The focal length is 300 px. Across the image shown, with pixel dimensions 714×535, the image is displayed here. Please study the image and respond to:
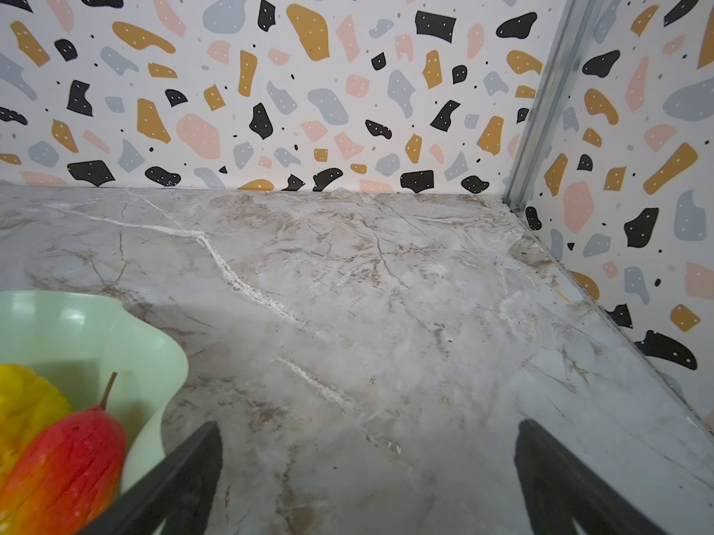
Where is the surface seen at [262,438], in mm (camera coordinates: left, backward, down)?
(57, -188, 98)

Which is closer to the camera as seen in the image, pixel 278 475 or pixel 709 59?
pixel 278 475

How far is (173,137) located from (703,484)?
61.7 cm

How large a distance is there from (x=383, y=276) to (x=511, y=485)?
0.19 metres

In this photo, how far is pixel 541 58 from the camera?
396 millimetres

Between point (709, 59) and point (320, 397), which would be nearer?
point (320, 397)

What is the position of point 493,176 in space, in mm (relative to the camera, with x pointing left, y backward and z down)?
(-229, -491, -143)

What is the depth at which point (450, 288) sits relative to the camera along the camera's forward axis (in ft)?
0.97

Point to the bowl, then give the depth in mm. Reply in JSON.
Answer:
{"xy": [87, 324], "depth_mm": 182}

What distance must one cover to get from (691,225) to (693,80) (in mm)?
123

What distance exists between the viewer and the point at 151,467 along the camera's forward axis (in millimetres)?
124

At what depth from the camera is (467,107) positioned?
431 mm

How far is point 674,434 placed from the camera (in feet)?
0.63

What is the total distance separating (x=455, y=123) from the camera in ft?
1.45

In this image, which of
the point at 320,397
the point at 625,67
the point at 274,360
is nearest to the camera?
the point at 320,397

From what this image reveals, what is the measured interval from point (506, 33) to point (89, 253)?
548 millimetres

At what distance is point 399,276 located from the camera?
12.17 inches

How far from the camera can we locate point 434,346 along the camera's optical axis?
0.797 feet
